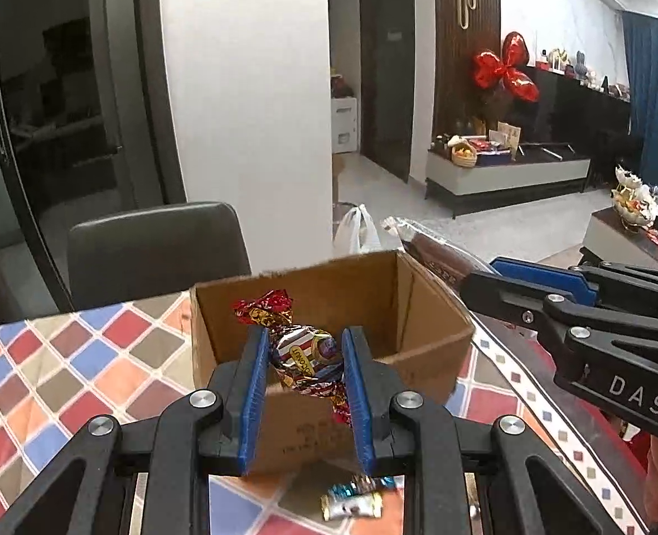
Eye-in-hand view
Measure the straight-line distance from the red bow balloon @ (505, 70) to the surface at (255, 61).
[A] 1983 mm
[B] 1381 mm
A
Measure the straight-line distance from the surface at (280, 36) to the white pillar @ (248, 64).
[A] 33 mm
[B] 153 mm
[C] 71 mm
B
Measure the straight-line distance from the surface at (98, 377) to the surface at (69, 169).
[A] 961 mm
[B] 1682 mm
B
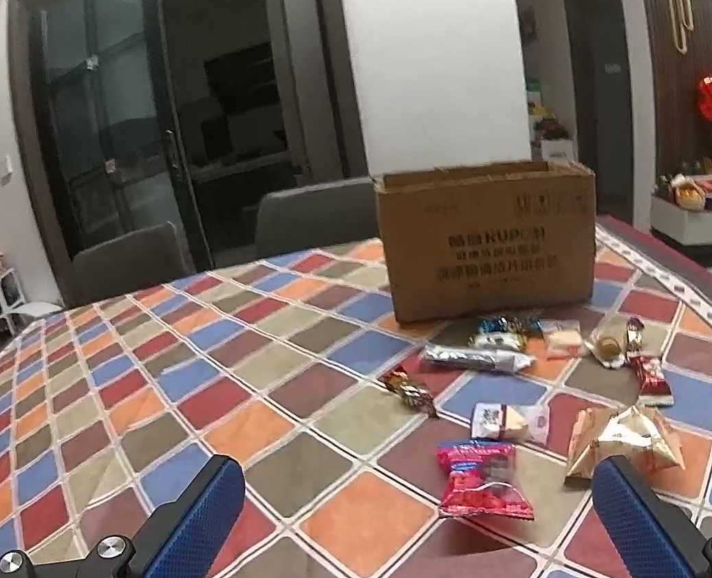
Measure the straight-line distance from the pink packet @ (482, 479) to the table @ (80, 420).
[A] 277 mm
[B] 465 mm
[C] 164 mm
B
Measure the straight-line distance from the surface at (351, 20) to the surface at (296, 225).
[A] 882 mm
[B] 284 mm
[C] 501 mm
A
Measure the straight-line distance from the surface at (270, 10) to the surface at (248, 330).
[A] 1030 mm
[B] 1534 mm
B
